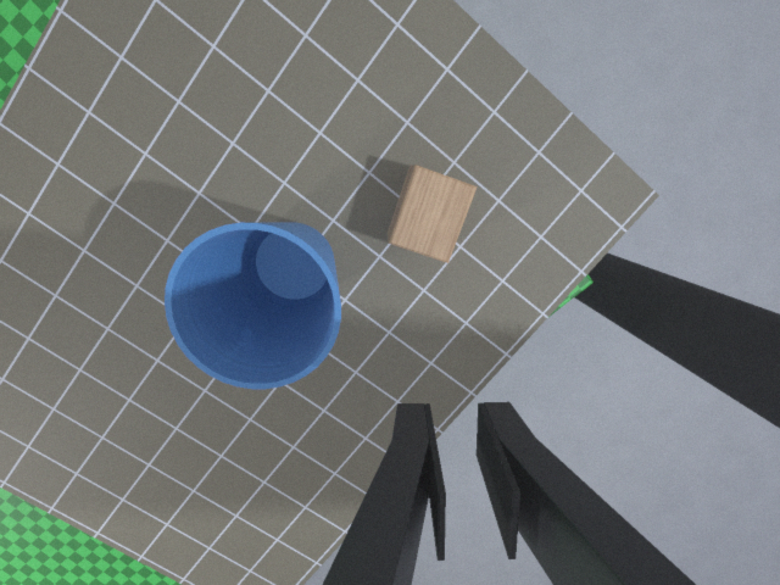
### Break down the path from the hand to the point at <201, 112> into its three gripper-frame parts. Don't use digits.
fourteen centimetres left, twelve centimetres up, seventeen centimetres forward

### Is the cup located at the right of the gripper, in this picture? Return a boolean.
false

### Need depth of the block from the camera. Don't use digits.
twenty-seven centimetres

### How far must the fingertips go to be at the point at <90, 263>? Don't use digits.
twenty-eight centimetres

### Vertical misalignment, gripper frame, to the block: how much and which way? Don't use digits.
six centimetres up

